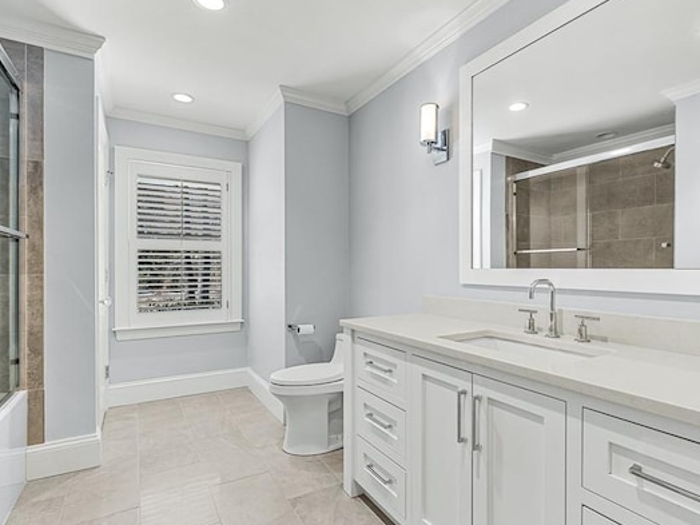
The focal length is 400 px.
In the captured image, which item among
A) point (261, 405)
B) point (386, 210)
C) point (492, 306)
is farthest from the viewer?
point (261, 405)

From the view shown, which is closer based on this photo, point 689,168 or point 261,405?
point 689,168

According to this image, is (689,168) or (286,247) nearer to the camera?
(689,168)

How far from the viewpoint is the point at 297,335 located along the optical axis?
3.02 m

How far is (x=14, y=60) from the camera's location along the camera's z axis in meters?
2.32

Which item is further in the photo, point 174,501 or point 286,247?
point 286,247

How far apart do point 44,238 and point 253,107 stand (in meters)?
1.79

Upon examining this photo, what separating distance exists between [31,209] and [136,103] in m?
1.44

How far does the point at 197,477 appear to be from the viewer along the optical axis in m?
2.24

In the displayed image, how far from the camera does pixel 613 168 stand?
150cm

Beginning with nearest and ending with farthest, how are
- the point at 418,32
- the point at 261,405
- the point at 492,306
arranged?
the point at 492,306 → the point at 418,32 → the point at 261,405

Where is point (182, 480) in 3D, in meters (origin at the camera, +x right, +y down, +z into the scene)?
(-0.90, 1.18, 2.22)

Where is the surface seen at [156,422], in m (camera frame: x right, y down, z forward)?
(-1.42, 1.19, 3.05)

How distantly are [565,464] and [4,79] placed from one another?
2922 millimetres

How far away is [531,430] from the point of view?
1.10 meters

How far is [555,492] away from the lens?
1.03m

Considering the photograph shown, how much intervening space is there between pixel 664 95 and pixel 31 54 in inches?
121

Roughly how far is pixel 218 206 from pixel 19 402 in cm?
217

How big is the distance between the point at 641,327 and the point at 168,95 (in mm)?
3391

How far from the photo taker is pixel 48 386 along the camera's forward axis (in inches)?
92.5

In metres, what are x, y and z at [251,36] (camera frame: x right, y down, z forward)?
(-0.56, -1.30, 2.38)

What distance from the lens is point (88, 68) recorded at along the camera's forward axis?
2469mm

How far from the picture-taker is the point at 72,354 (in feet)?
7.90
